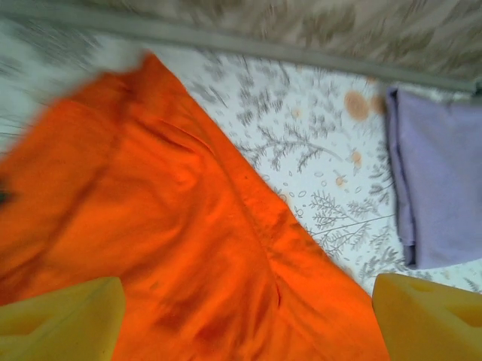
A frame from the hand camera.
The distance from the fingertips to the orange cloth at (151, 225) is 6 inches.
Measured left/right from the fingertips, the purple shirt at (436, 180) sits 9 inches to the right.
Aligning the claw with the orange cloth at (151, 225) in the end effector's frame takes 3 inches to the left and 2 inches down.
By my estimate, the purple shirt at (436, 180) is 14 inches from the camera.
